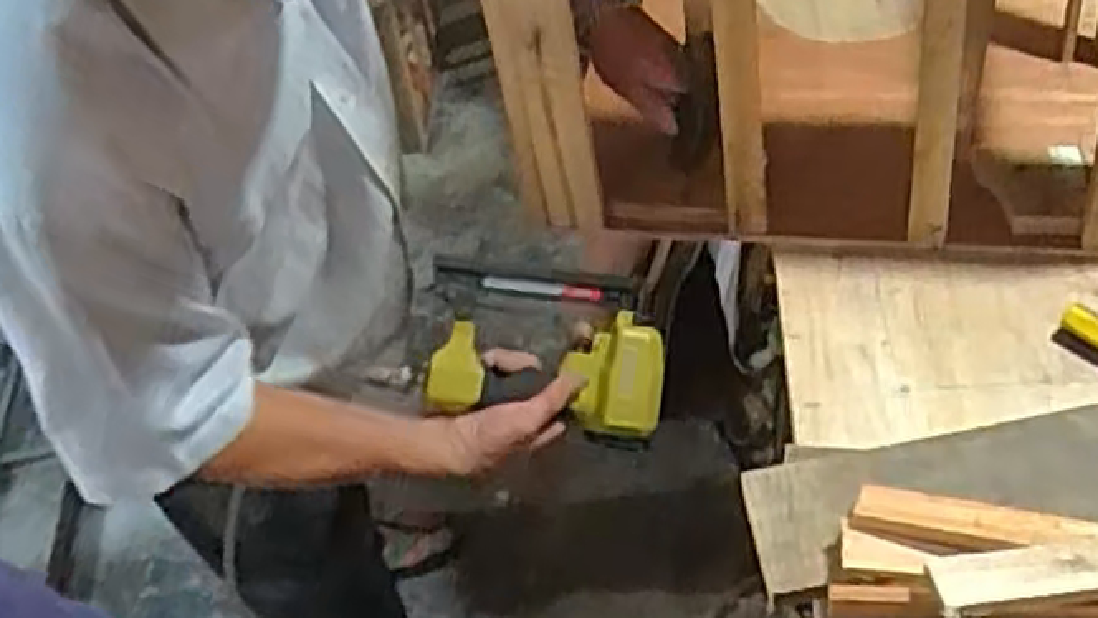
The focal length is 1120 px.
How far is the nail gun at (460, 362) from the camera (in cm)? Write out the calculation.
Edge pixels: (367, 375), (659, 423)
Actual size ≈ 26.5 cm
Size in the image = √((659 - 367)² + (423 - 375)²) = 296 px
Depth = focal length · actual size / size in the image = 1120 · 26.5 / 296 = 100.3 cm
